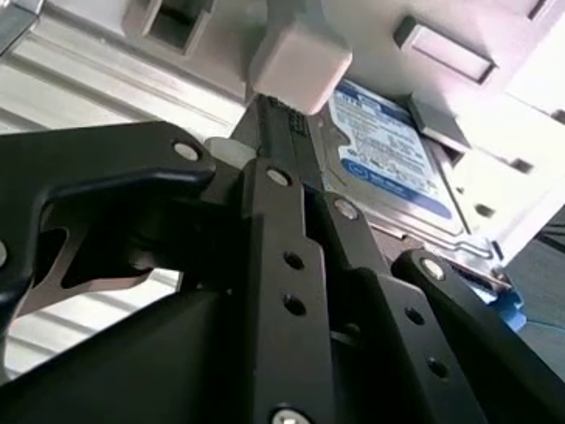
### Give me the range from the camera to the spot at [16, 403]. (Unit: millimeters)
61 mm

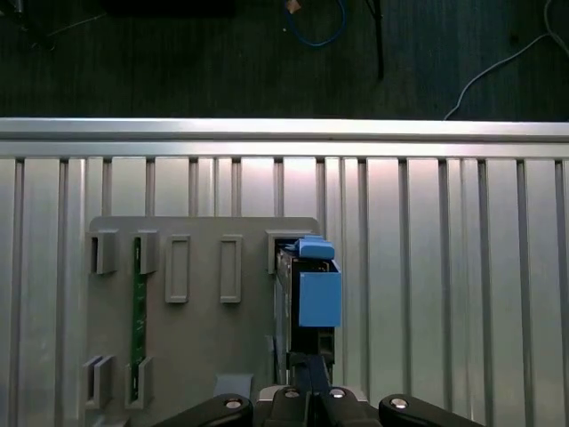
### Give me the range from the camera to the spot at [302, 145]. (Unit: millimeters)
332 mm

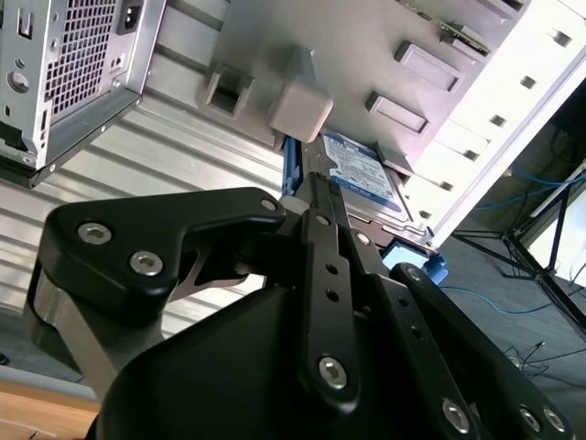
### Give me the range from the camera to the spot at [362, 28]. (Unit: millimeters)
297 mm

